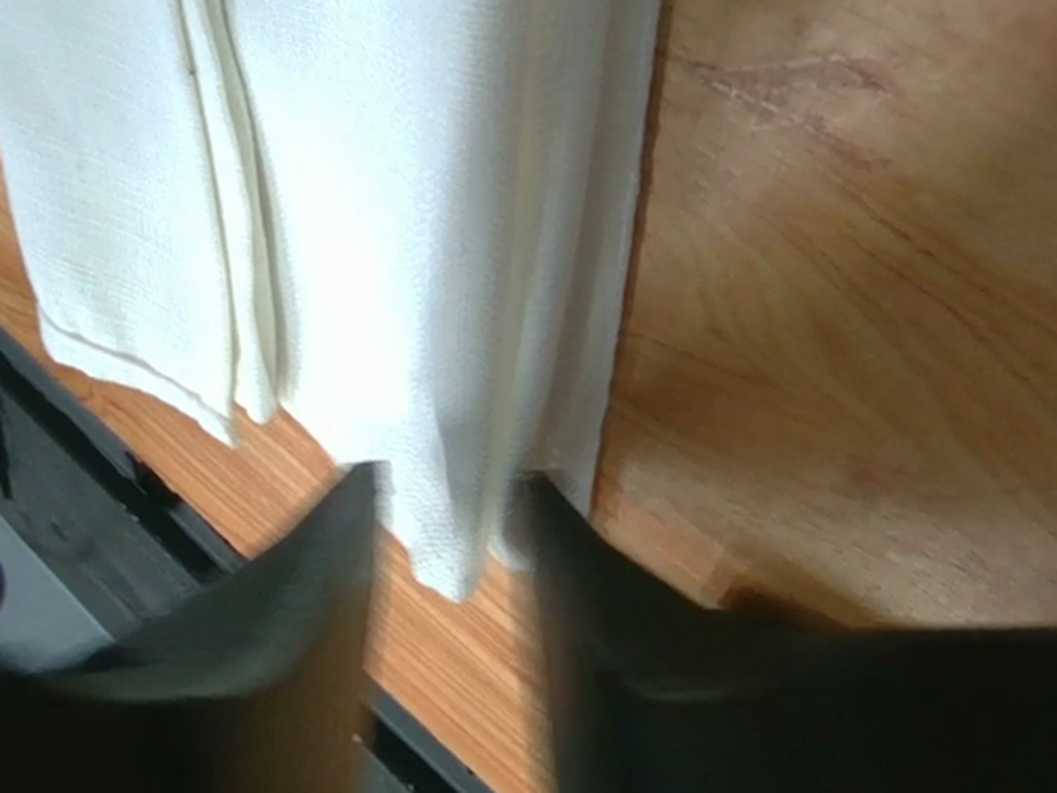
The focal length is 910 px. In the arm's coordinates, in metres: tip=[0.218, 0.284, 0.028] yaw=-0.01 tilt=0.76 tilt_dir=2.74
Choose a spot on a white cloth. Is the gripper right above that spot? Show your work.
White cloth: pixel (406, 11)
Spot straight below the gripper: (452, 482)
Offset right in the picture ≈ -0.015 m
Offset up in the picture ≈ 0.070 m
Picture right, in the arm's axes = (cos(yaw), sin(yaw)) = (cos(-0.01), sin(-0.01)) = (1.000, -0.010)
Picture up, in the arm's axes = (-sin(yaw), cos(yaw)) = (0.010, 1.000)
Move = offset right * picture right + offset up * picture up = -0.015 * (1.000, -0.010) + 0.070 * (0.010, 1.000) = (-0.014, 0.070) m
Goal = tip + move = (0.218, 0.284) + (-0.014, 0.070) = (0.204, 0.354) m
Length of the move = sqrt((-0.014)^2 + 0.070^2) = 0.071 m
Lined up (within 0.02 m)? 0.071 >= 0.02, so no
